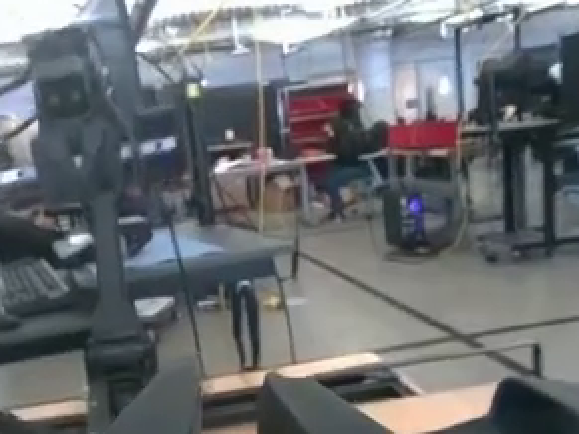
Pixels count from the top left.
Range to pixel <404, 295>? About 4.63 m.
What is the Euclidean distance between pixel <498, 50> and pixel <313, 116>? About 1.60 m.
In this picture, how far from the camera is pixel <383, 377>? About 0.97 m.
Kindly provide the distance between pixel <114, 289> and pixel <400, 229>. About 5.30 m.
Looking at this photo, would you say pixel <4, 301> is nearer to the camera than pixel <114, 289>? No.
